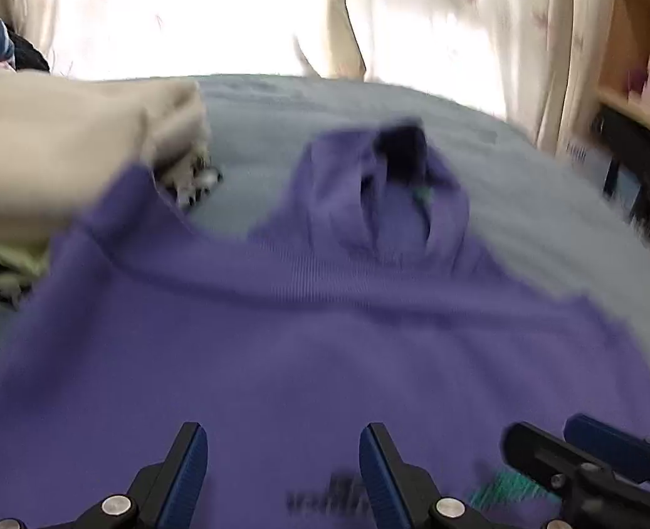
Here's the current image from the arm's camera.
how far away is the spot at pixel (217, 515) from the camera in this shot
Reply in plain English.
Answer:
From the viewpoint of this photo, the spot at pixel (217, 515) is 116 millimeters away.
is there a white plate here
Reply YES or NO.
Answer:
NO.
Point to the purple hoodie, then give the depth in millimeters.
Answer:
(318, 363), 186 millimeters
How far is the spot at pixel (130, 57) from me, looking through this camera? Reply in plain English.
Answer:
In camera coordinates, the spot at pixel (130, 57) has a depth of 900 millimeters.
